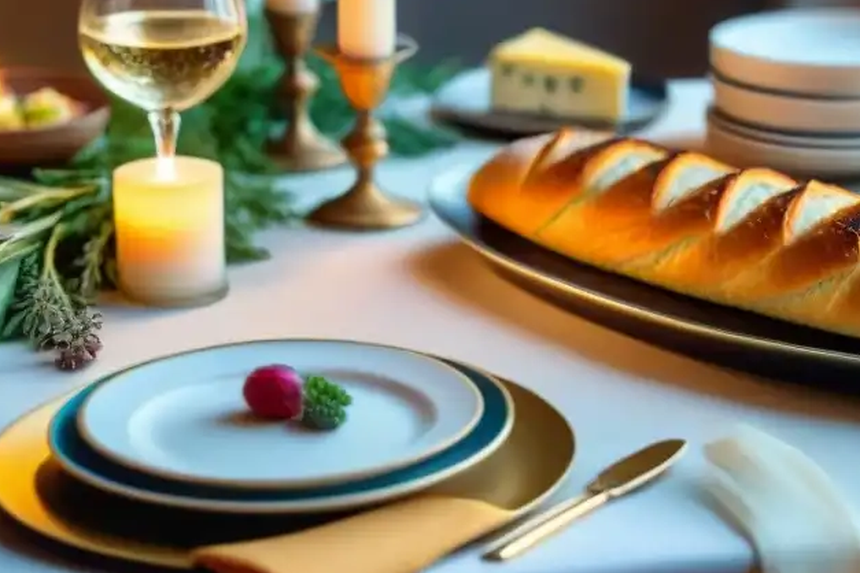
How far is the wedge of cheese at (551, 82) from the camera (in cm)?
179.3
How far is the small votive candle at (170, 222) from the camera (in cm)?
127.7
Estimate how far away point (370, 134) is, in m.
1.490
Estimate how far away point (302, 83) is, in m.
1.696
